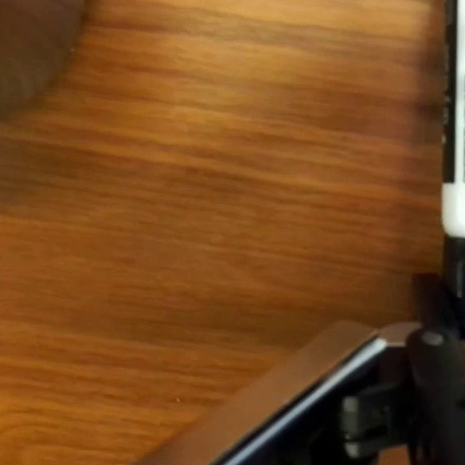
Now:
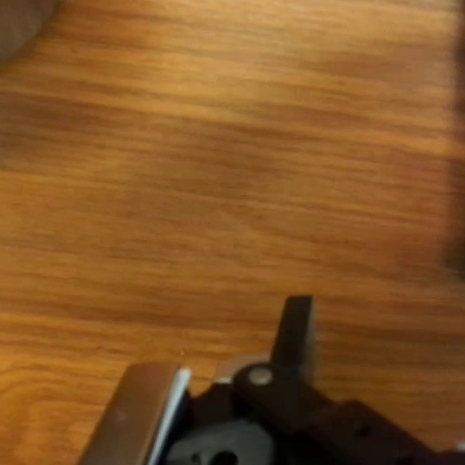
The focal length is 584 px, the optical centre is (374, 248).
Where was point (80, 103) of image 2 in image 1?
[85, 152]
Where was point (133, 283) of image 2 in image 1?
[132, 328]
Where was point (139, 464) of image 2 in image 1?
on the gripper
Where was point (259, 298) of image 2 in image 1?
[258, 347]
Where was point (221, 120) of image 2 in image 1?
[225, 172]
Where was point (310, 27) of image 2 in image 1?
[315, 85]
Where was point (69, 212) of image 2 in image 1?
[71, 257]
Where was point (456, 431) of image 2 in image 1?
out of view
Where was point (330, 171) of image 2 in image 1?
[331, 224]
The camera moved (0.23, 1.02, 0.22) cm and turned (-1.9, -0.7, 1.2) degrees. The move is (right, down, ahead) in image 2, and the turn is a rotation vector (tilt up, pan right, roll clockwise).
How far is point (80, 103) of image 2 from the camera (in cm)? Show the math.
In image 1: (85, 152)
Lens distortion: small
Without the rotation = (85, 152) rotated by (1.9, 0.7, -1.2) degrees = (90, 139)
Shift in y = 139 - 103 = 36 px
Pixels from centre = 139 - 248 = -109 px
Depth = (focal length * move down - pixels from centre * move ahead) / shift = (584 * 1.02 - (-109) * 0.22) / 36 = (595.68 - (-23.98)) / 36 = 619.66 / 36 = 17.2 cm
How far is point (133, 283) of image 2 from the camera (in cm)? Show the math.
In image 1: (132, 328)
Lens distortion: small
Without the rotation = (132, 328) rotated by (1.9, 0.7, -1.2) degrees = (143, 313)
Shift in y = 313 - 283 = 30 px
Pixels from centre = 313 - 248 = 65 px
Depth = (focal length * move down - pixels from centre * move ahead) / shift = (584 * 1.02 - 65 * 0.22) / 30 = (595.68 - 14.3) / 30 = 581.38 / 30 = 19.4 cm
